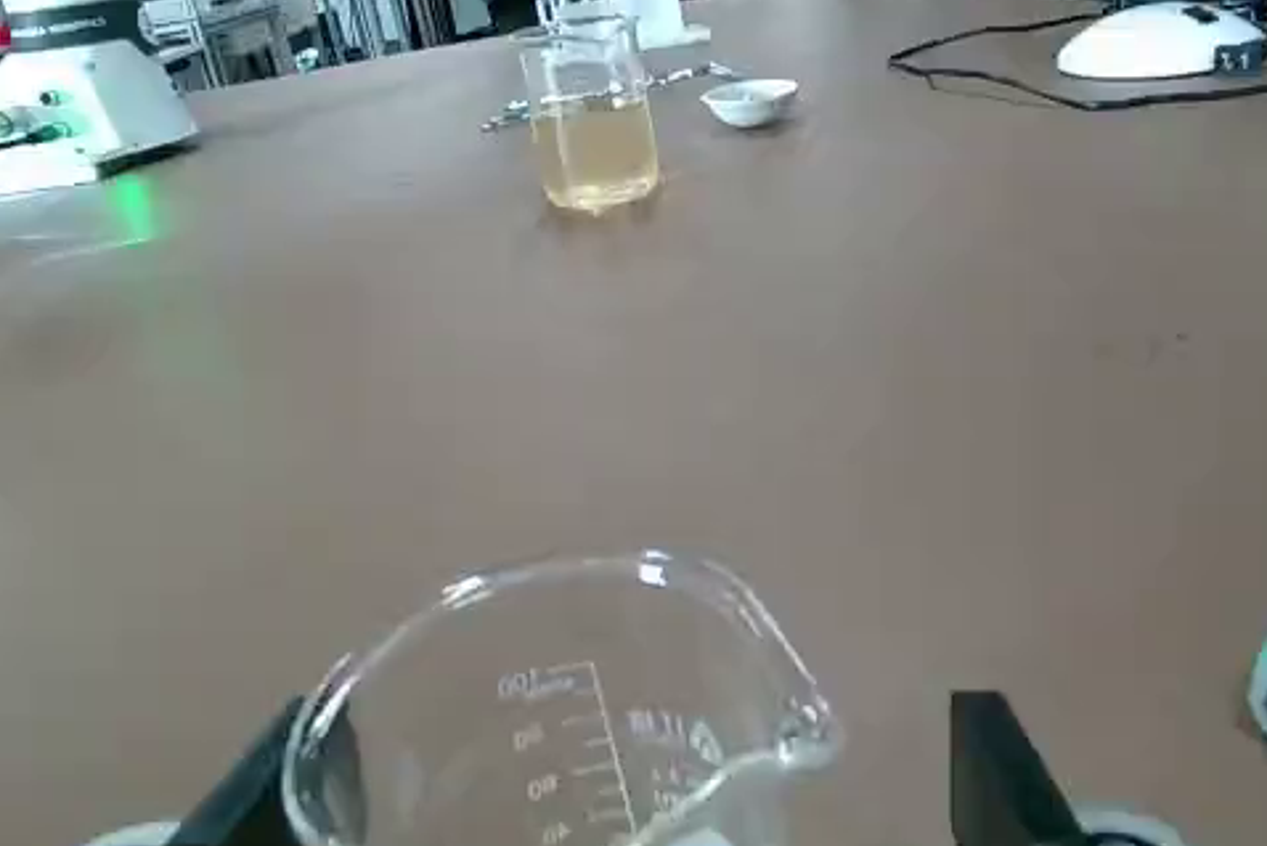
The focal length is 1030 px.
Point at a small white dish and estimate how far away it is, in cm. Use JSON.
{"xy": [759, 102], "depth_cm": 71.5}
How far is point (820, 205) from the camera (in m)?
0.54
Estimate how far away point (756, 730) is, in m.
0.14
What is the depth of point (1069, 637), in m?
0.22
